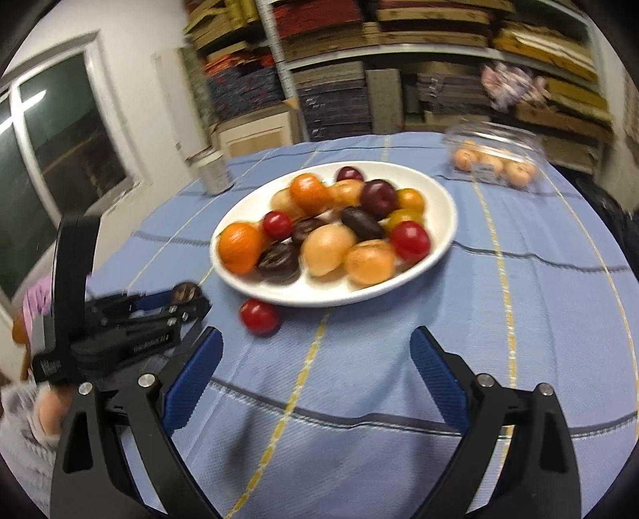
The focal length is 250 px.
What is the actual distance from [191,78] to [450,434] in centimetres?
192.6

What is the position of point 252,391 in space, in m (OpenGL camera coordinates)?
(-0.046, -0.094, -0.157)

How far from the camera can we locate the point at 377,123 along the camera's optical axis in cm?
115.3

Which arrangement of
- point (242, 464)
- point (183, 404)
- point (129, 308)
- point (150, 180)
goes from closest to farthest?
point (183, 404)
point (242, 464)
point (129, 308)
point (150, 180)

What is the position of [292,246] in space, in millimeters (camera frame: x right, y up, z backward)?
(-21, 14, -219)

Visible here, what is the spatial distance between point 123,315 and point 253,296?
0.14 metres

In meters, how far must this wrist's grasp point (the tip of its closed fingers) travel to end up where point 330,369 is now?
0.05

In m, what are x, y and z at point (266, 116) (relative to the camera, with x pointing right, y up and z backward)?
(-0.284, 0.839, -1.213)

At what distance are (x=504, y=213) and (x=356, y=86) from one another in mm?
1173

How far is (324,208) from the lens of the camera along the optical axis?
0.25 meters

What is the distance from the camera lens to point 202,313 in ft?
0.69

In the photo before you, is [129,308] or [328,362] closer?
[328,362]

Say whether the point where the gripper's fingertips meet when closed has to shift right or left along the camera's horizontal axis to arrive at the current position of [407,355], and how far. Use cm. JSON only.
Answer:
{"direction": "right", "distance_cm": 6.2}

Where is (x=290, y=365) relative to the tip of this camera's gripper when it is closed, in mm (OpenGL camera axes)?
(-19, -39, -39)

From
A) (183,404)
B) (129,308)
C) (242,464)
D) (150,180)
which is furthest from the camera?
(150,180)

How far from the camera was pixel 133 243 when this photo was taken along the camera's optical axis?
15.82 inches

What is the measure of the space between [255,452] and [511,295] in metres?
0.23

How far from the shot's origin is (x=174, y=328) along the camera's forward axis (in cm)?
15.1

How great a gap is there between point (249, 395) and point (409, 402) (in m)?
0.11

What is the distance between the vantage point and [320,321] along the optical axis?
0.19 metres

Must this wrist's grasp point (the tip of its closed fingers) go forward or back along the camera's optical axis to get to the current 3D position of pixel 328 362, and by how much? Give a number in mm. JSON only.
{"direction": "forward", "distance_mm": 35}

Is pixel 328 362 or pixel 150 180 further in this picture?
pixel 150 180

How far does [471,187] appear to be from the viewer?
0.29 m

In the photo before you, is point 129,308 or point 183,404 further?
point 129,308

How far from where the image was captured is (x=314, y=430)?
0.13 meters

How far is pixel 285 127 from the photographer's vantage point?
1202 millimetres

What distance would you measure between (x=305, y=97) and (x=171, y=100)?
856 millimetres
